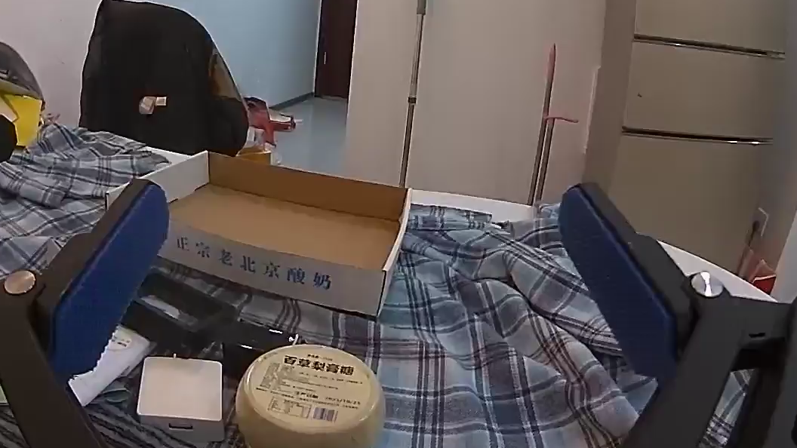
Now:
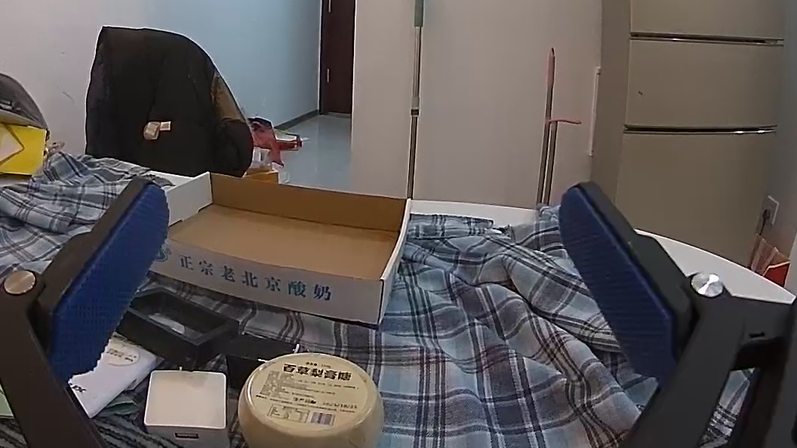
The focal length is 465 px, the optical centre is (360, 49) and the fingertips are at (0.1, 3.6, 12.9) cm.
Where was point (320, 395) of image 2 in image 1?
[322, 389]
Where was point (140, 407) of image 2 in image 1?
[132, 395]
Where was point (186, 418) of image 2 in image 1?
[181, 409]
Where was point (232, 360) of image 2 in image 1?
[228, 347]
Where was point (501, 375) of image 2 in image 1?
[500, 374]
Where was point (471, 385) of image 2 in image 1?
[470, 382]
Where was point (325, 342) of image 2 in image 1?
[323, 332]
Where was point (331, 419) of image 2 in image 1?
[334, 415]
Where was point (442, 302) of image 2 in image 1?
[441, 295]
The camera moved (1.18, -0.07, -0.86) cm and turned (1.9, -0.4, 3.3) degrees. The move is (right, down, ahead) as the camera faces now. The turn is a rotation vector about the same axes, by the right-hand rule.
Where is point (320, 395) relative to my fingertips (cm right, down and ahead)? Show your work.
Same point in image 1: (322, 389)
Lens distortion: too large to triangulate
Depth ~ 17.9 cm
Right of the camera ~ -1.9 cm
Down from the camera ~ 16.8 cm
Offset = (right, down, depth) - fingertips = (-1.9, 16.8, 17.9) - (0.1, 3.6, 12.9) = (-2.0, 13.2, 5.0) cm
Would closing now pinch that exact spot? no
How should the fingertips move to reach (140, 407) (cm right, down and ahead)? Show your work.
Same point in image 1: (132, 395)
Lens distortion: too large to triangulate
Depth ~ 17.8 cm
Right of the camera ~ -12.2 cm
Down from the camera ~ 20.0 cm
Offset = (right, down, depth) - fingertips = (-12.2, 20.0, 17.8) - (0.1, 3.6, 12.9) = (-12.3, 16.4, 4.9) cm
Would closing now pinch that exact spot? no
